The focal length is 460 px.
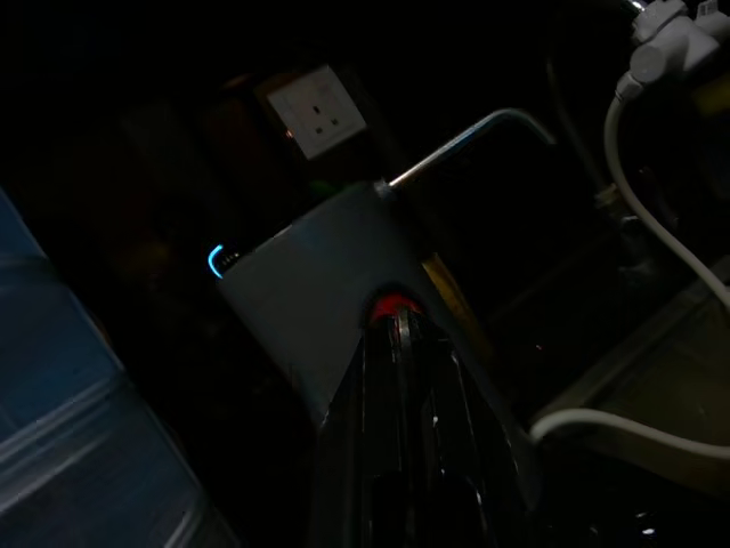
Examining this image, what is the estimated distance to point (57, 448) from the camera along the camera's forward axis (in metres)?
0.284

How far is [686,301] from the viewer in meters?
0.487

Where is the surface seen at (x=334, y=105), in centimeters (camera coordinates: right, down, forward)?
(-3.1, -19.9, 51.5)

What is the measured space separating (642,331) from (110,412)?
0.512 meters

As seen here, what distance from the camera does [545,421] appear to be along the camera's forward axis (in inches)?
15.00

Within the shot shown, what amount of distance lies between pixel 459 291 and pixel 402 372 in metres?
0.431

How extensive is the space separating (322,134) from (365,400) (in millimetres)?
472

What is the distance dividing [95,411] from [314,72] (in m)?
0.405

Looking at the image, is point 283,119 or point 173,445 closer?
point 173,445

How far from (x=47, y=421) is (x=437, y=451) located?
0.308 m

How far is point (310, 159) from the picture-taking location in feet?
1.662

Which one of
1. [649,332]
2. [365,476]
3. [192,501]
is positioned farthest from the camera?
[649,332]

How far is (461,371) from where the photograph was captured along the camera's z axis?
0.080m

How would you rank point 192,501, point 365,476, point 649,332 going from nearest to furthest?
1. point 365,476
2. point 192,501
3. point 649,332

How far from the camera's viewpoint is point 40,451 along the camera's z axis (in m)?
0.276

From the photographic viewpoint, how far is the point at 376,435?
73 millimetres

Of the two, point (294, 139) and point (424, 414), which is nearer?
point (424, 414)

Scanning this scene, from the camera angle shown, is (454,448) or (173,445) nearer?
(454,448)

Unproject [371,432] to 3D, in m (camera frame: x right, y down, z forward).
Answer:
(0.002, 0.025, 0.073)

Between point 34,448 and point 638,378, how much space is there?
0.520 m

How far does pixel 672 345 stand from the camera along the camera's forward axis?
0.467 metres

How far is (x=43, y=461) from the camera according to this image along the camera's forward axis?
10.89 inches

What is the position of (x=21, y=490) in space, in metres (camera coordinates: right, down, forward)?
(-0.202, 0.126, 0.265)
